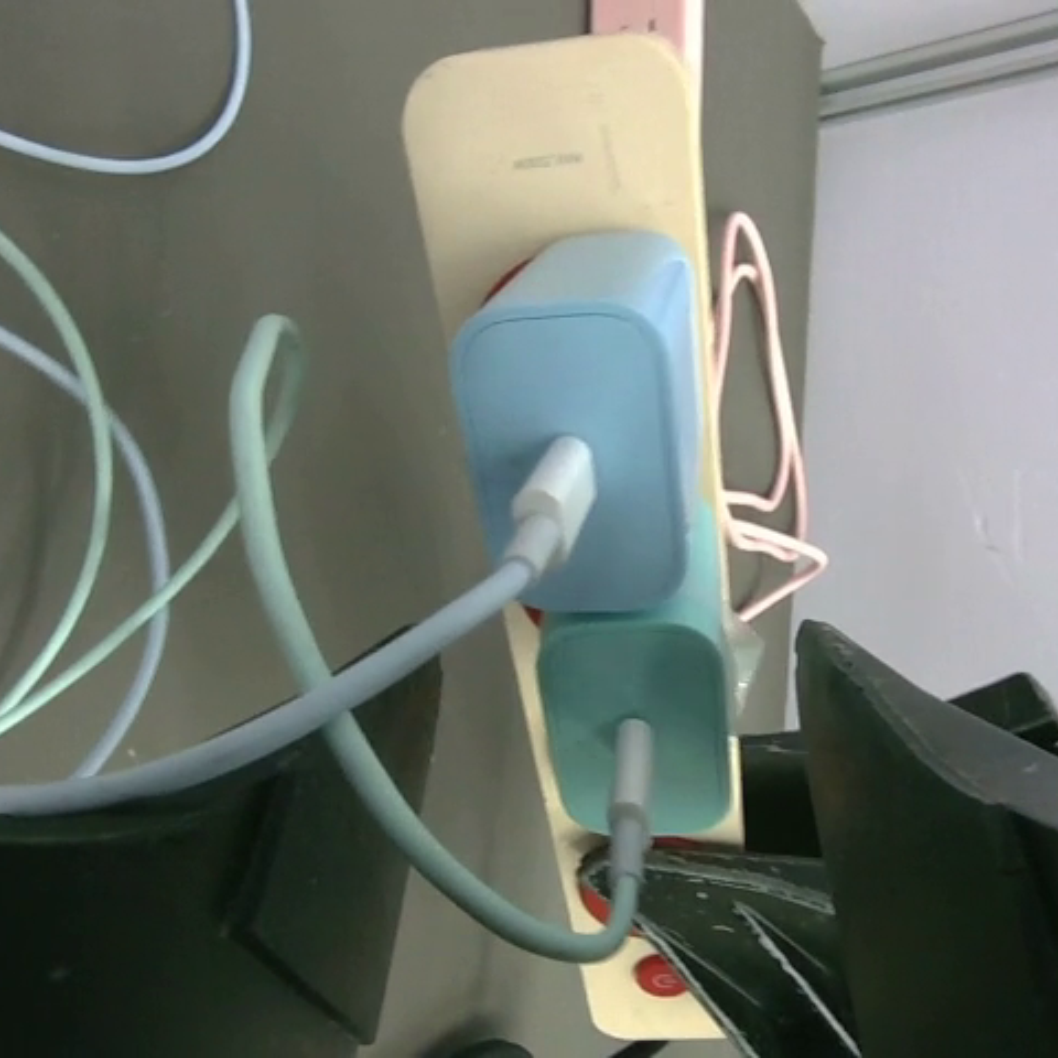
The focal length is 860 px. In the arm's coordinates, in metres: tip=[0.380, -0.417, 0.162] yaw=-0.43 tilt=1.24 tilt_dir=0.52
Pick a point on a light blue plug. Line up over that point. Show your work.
Light blue plug: at (580, 351)
Where the gripper would land: (150, 609)
Offset right in the picture: about -0.037 m (measured in the arm's xy plane; from this camera angle, the point appears right of the landing spot)
Offset up in the picture: about 0.042 m
Picture right, in the arm's axes = (cos(yaw), sin(yaw)) = (cos(-0.43), sin(-0.43)) = (0.909, -0.417)
Picture up, in the arm's axes = (-sin(yaw), cos(yaw)) = (0.417, 0.909)
Move = offset right * picture right + offset up * picture up = -0.037 * (0.909, -0.417) + 0.042 * (0.417, 0.909) = (-0.016, 0.054) m
Goal = tip + move = (0.380, -0.417) + (-0.016, 0.054) = (0.364, -0.363) m
Length of the move = sqrt((-0.016)^2 + 0.054^2) = 0.056 m
Already lined up (within 0.02 m)? 0.056 >= 0.02, so no
